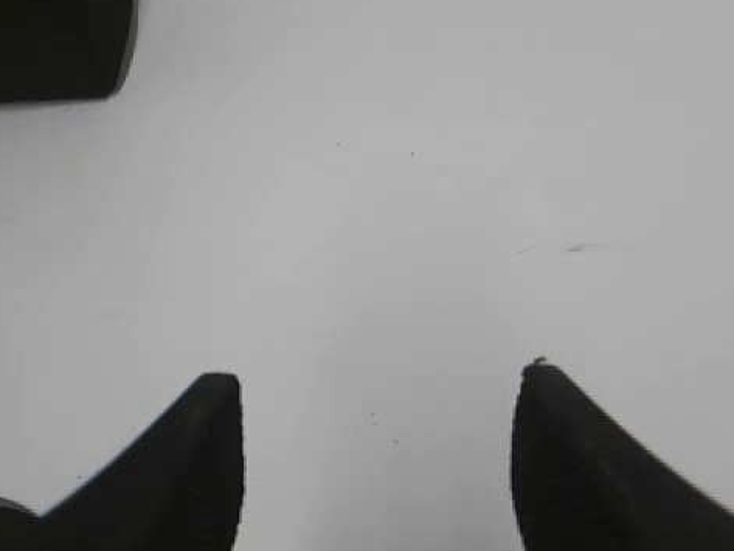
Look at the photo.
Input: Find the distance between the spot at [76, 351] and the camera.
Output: The camera is 0.347 m from the spot at [76, 351].
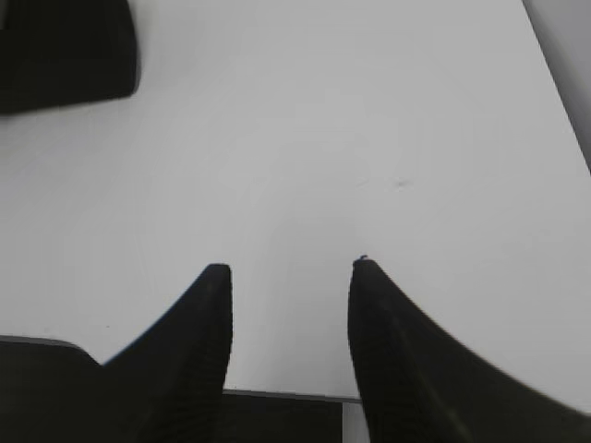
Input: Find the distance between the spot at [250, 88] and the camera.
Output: The camera is 0.436 m from the spot at [250, 88].
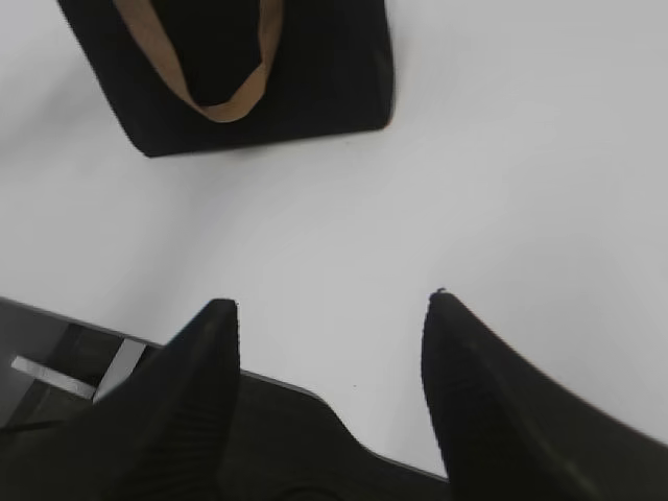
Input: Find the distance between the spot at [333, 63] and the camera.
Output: The camera is 0.400 m from the spot at [333, 63].
